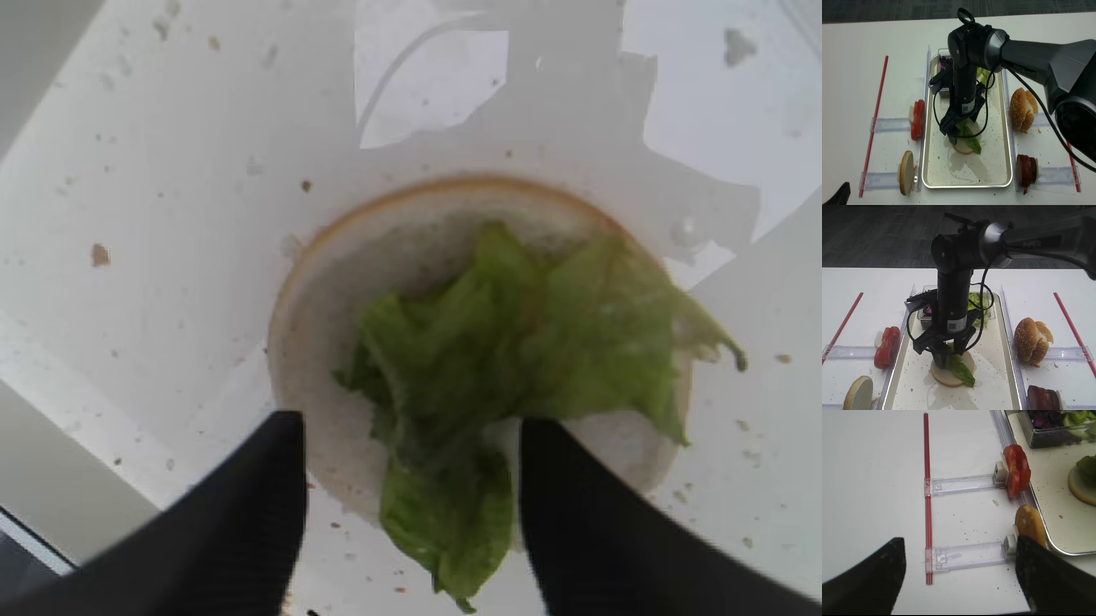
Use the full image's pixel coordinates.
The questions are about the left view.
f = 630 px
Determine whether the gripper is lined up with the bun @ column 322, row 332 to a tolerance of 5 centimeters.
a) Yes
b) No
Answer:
a
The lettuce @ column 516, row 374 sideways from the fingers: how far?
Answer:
right by 1.8 centimeters
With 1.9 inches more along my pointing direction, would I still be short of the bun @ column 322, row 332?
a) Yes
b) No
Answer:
b
